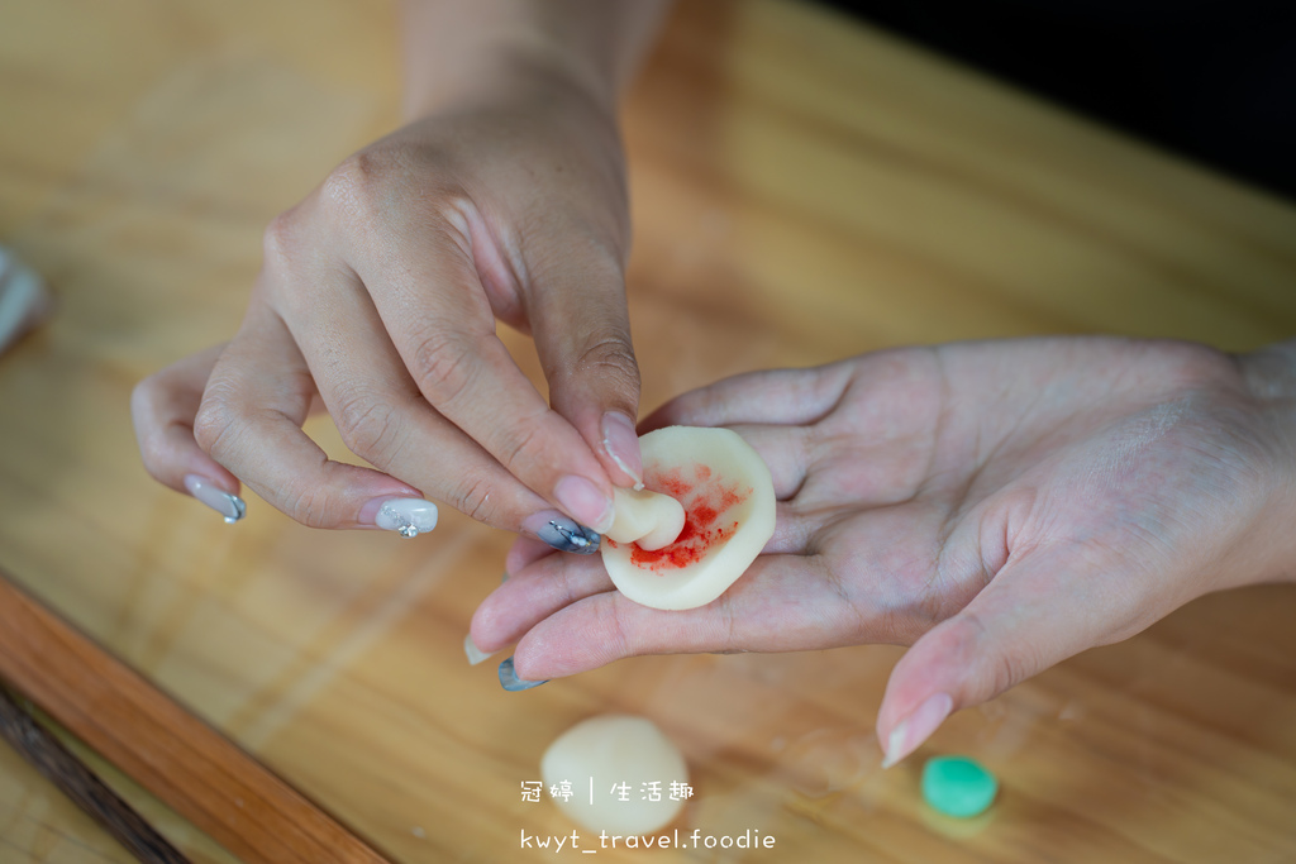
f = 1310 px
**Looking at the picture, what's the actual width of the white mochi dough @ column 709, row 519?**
Somewhere near 4.5 cm.

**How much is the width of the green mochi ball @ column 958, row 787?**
It measures about 1.8 cm.

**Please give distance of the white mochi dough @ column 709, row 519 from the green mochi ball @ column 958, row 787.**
I'd say 8.9 cm.

